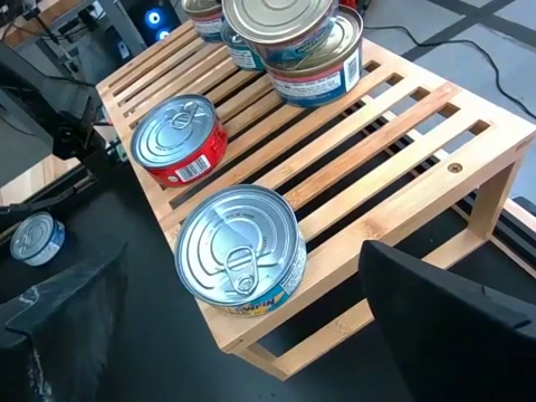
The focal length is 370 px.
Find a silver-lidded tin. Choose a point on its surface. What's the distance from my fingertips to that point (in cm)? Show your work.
Where the fingertips would meet: at (254, 260), depth ≈ 10.9 cm
Silver-lidded tin: at (38, 236), depth ≈ 58.8 cm
Forward = object depth − fingertip depth = 58.8 − 10.9 = 47.9 cm
Right of the fingertips ≈ -30.3 cm
Down from the fingertips ≈ 4.2 cm
Total distance = √(forward² + right² + down²) = √(47.9² + (-30.3)² + 4.2²) = 56.8 cm
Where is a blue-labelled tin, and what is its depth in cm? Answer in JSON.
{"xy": [314, 79], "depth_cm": 28.9}
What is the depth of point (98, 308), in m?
0.083
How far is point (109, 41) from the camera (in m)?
2.533
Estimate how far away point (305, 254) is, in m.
0.240
